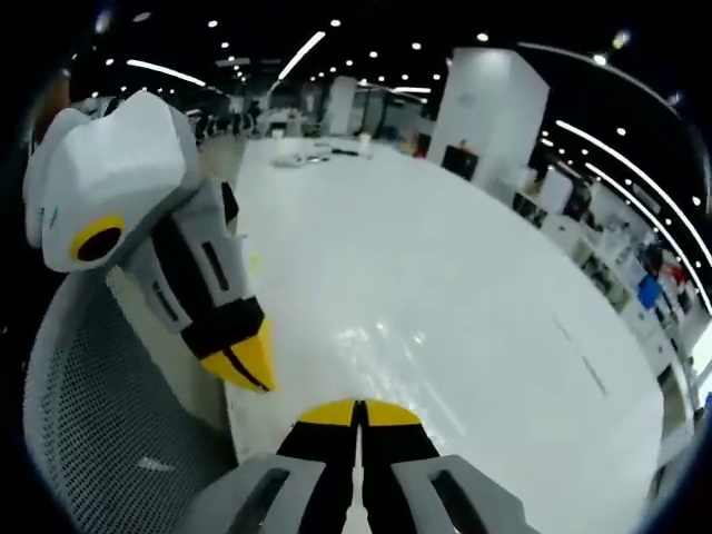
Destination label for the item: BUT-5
(1) depth check: point (248, 398) beyond the glossy white table @ (467, 312)? Answer yes or no.
Solution: No
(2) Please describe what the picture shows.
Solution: The picture shows a wide-angle view of robotic grippers with yellow tips beside a glossy white surface, in a large indoor space with a dark ceiling and bright lights.
(3) Work out which of point (377, 253) and point (542, 265) is closer to the camera.
Solution: Point (377, 253)
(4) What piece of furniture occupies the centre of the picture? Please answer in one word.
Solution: Table
(5) How far do you reckon the glossy white table @ (467, 312) is from point (436, 134)? Report lengths in cm.
Solution: 297.7 centimeters
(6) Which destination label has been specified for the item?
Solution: BUT-5
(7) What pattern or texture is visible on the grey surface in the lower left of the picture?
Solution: A fine mesh pattern
